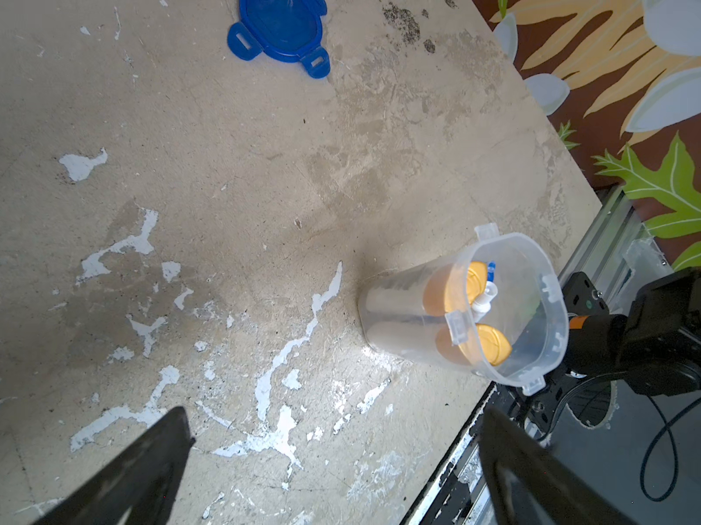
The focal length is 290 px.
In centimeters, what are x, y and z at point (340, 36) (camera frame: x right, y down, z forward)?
(-1.3, -24.1, 33.4)

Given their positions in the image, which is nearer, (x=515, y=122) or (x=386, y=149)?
(x=386, y=149)

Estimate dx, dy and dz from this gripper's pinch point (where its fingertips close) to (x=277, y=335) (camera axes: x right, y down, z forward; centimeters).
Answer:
(-5.7, 0.9, 15.1)

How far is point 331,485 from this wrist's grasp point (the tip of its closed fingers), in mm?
194

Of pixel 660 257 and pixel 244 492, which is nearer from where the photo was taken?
pixel 244 492

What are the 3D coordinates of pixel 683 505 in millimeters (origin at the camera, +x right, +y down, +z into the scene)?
(433, 299, 415)

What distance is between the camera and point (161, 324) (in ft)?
0.700

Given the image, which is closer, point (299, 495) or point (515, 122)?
point (299, 495)

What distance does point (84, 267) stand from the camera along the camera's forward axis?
0.656ft

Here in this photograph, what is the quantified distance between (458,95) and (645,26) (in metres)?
0.248

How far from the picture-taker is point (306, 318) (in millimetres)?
260

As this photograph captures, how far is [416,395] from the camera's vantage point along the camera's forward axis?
29.1 cm

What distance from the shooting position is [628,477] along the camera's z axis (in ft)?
1.262

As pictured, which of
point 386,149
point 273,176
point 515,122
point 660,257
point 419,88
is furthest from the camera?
point 660,257

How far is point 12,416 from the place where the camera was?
0.565 feet

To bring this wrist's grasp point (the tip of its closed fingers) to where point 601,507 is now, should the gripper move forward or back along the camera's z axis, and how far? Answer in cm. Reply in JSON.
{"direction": "back", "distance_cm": 3.2}

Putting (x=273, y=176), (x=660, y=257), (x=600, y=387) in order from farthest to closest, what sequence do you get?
1. (x=660, y=257)
2. (x=600, y=387)
3. (x=273, y=176)

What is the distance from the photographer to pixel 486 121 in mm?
410

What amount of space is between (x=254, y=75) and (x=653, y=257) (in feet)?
2.098

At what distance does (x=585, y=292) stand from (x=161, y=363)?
0.493m

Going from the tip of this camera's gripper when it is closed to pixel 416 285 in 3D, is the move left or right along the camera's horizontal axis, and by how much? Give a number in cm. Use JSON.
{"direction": "right", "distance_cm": 4.9}

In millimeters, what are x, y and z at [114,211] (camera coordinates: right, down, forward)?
(-180, -36, 213)

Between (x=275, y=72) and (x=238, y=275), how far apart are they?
0.646ft

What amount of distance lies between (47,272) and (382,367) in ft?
0.884

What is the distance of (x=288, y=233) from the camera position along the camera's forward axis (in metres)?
0.267

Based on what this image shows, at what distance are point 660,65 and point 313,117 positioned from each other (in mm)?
468

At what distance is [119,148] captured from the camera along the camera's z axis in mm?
222
